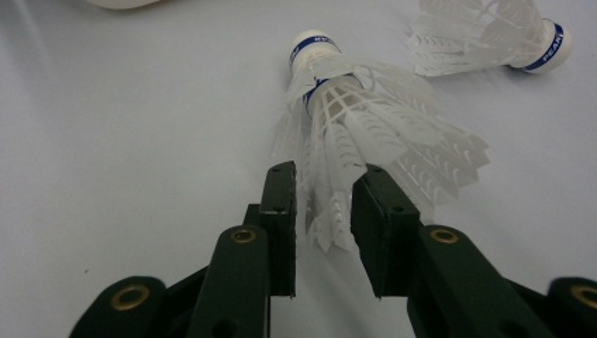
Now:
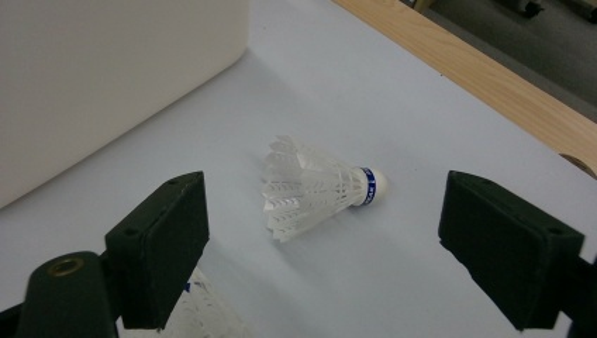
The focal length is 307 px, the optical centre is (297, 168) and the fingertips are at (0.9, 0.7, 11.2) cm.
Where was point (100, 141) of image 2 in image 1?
out of view
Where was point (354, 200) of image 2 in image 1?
[524, 56]
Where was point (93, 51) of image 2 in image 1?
out of view
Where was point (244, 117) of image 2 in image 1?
out of view
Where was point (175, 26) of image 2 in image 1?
out of view
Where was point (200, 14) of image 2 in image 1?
out of view
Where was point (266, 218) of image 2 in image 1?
[409, 52]
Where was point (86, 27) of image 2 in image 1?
out of view
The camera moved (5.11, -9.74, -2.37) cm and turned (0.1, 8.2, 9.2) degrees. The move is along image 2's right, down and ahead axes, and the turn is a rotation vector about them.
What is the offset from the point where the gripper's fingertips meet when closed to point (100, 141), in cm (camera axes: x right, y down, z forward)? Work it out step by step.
In image 1: out of view, so can't triangulate
Depth: about 20.2 cm
Right of the camera = (x - centre x) * depth / focal length = (100 - 297) * 20.2 / 307 = -13.0 cm
Down from the camera = (y - centre y) * depth / focal length = (141 - 168) * 20.2 / 307 = -1.8 cm
From the fingertips = (right, down, depth) - fingertips = (-13.0, -1.8, 20.2) - (0.9, 0.7, 11.2) = (-13.9, -2.5, 9.0) cm
If I closed now, would that point be between the fingertips? no
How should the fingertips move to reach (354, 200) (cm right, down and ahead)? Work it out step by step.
In image 1: (524, 56)
Lens distortion: small
Corrected for the turn = (524, 56) rotated by (-0.1, -8.2, -9.2) degrees = (444, 37)
Shift in y = 37 - 200 = -163 px
Pixels from centre = 37 - 168 = -131 px
Depth = (focal length * move down - pixels from centre * move ahead) / shift = (307 * (-9.74) - (-131) * (-2.37)) / (-163) = (-2990.18 - 310.47) / (-163) = -3300.65 / (-163) = 20.2 cm
Right of the camera = (x - centre x) * depth / focal length = (354 - 297) * 20.2 / 307 = 3.8 cm
Down from the camera = (y - centre y) * depth / focal length = (200 - 168) * 20.2 / 307 = 2.1 cm
From the fingertips = (right, down, depth) - fingertips = (3.8, 2.1, 20.2) - (0.9, 0.7, 11.2) = (2.9, 1.4, 9.0) cm
If I closed now, would that point be between the fingertips? no
